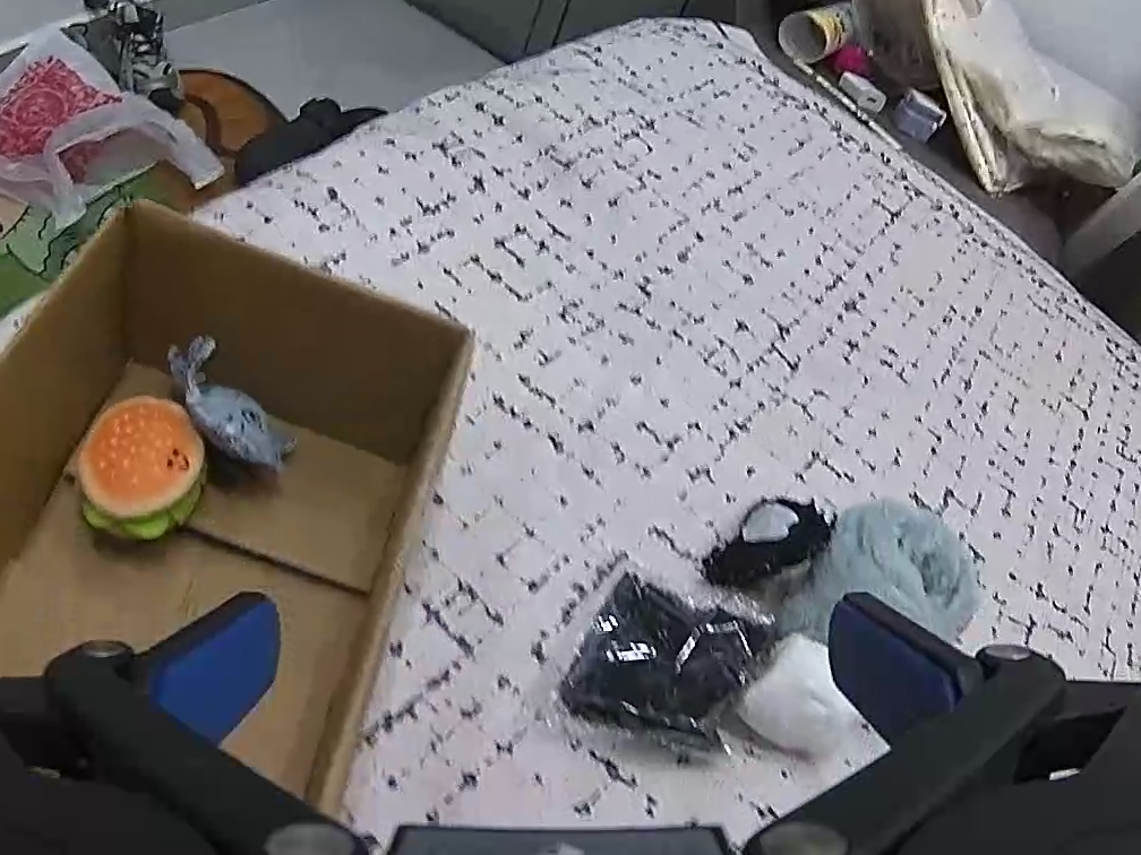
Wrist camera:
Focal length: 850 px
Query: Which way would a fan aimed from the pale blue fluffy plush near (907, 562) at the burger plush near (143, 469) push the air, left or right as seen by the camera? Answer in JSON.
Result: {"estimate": "left"}
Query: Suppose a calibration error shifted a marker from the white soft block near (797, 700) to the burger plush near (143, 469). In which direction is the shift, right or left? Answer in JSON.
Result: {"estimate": "left"}
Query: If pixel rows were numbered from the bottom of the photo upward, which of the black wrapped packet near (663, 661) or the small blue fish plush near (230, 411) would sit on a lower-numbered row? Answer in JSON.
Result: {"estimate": "the black wrapped packet"}
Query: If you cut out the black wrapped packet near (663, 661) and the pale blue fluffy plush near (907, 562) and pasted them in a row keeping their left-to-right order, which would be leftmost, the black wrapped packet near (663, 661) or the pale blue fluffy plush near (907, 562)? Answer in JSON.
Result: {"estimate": "the black wrapped packet"}
